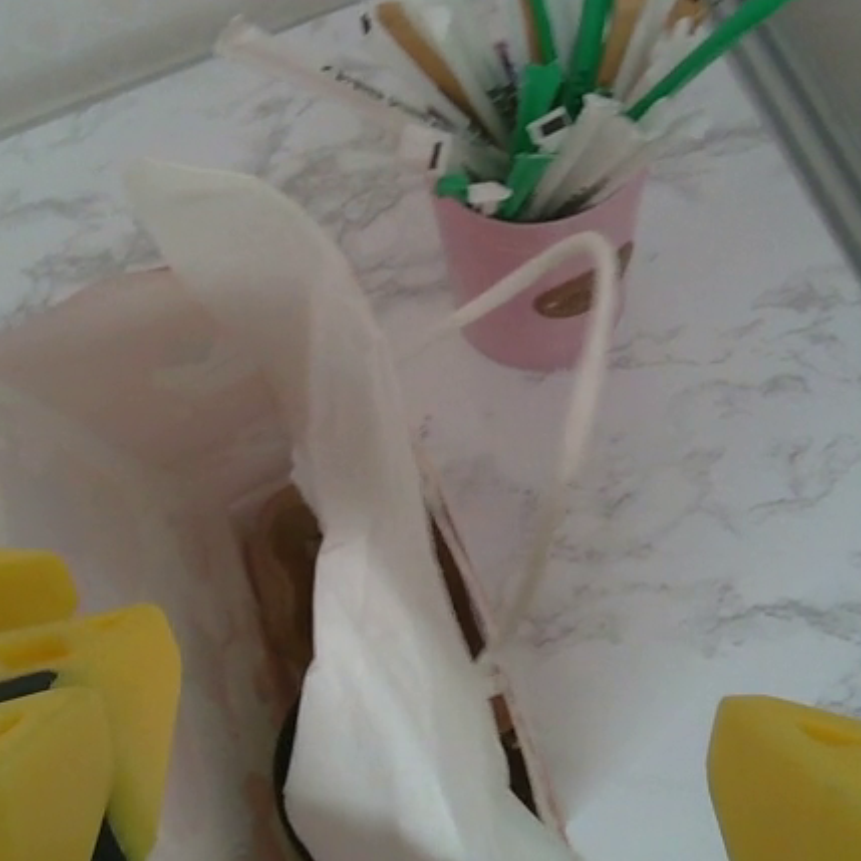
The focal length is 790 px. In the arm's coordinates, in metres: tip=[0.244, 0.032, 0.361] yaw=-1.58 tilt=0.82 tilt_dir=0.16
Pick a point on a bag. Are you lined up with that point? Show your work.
Bag: at (131, 424)
Spot straight below the gripper: (527, 737)
Offset right in the picture ~ -0.140 m
Offset up in the picture ~ 0.112 m
Picture right, in the arm's axes = (cos(yaw), sin(yaw)) = (cos(-1.58), sin(-1.58)) = (-0.009, -1.000)
Picture up, in the arm's axes = (-sin(yaw), cos(yaw)) = (1.000, -0.009)
Move = offset right * picture right + offset up * picture up = -0.140 * (-0.009, -1.000) + 0.112 * (1.000, -0.009) = (0.113, 0.139) m
Goal = tip + move = (0.244, 0.032) + (0.113, 0.139) = (0.357, 0.171) m
Distance to move = sqrt(0.113**2 + 0.139**2) = 0.179 m
Lined up (within 0.02 m)? 0.179 >= 0.02, so no
